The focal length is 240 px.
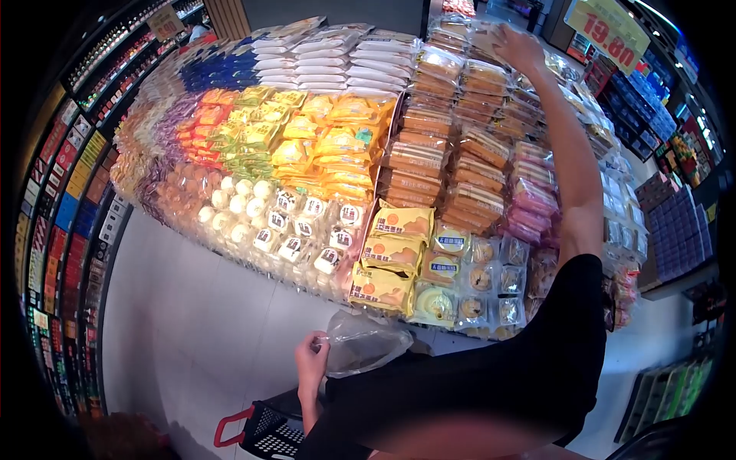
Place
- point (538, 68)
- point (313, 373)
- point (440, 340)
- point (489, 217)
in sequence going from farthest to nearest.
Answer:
point (440, 340) > point (489, 217) > point (313, 373) > point (538, 68)

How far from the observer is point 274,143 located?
0.558m

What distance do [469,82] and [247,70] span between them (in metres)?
0.654

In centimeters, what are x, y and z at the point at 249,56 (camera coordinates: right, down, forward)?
(-38.4, -53.3, 49.7)

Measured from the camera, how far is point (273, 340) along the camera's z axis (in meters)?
1.378

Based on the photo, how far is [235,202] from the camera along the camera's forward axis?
653 mm

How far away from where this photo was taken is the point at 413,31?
0.525m

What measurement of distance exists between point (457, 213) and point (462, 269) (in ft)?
0.436

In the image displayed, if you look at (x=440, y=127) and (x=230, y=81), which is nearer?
(x=440, y=127)

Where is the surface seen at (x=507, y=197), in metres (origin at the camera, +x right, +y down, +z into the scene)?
(0.297, -0.076, 0.465)

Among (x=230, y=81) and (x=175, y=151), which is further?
(x=175, y=151)

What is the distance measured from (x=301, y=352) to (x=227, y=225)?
0.425 m

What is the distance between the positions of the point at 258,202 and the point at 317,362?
1.543 ft

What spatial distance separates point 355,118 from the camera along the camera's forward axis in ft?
1.662

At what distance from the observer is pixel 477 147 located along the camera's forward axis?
479 millimetres

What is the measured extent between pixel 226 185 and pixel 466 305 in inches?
31.74

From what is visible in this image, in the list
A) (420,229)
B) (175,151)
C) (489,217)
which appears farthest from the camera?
(175,151)

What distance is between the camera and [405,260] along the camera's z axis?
1.682 feet

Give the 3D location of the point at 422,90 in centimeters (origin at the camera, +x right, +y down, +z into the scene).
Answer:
(11.8, -35.1, 50.4)

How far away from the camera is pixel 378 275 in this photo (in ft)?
1.713

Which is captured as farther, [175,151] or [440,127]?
[175,151]

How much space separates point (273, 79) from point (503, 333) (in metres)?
1.006

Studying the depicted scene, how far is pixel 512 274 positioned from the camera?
0.509 meters
